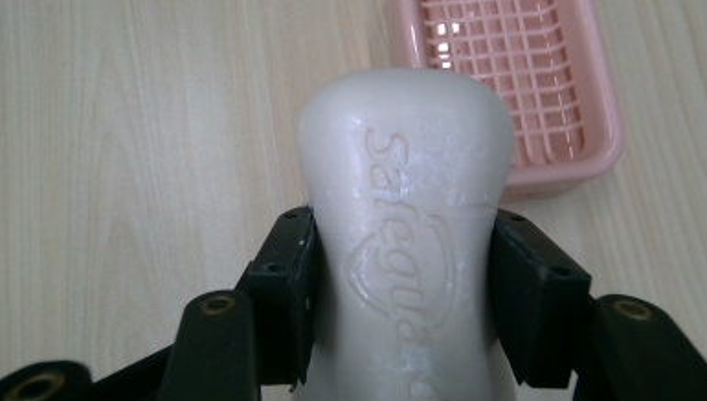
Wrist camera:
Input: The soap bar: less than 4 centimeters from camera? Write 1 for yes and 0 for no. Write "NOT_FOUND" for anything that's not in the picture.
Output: 0
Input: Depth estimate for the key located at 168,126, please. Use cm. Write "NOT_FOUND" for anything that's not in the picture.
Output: NOT_FOUND
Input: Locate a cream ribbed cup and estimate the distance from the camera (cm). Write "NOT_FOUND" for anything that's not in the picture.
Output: NOT_FOUND
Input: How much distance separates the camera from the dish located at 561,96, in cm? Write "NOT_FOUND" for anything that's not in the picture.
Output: Approx. 18.0 centimeters.
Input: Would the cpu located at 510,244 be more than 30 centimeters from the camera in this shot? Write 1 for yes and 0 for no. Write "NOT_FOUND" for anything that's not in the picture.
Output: NOT_FOUND
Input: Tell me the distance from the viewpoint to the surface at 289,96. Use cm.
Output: Approx. 19.9 centimeters.
